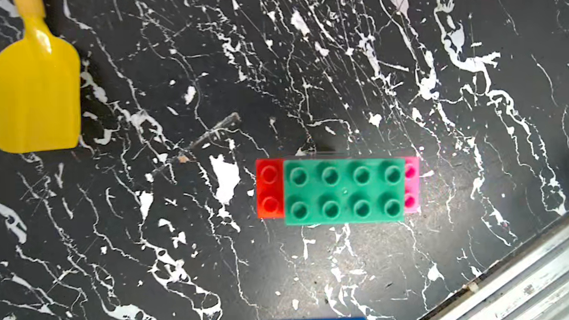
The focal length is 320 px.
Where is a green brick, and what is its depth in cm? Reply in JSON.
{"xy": [336, 190], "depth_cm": 16.1}
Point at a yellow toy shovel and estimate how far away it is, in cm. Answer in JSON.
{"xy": [34, 119], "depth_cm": 25.4}
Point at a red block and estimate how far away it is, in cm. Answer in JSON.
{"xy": [269, 167], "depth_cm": 17.9}
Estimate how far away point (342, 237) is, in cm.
30.7
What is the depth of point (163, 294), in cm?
29.8
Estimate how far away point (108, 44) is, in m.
0.268
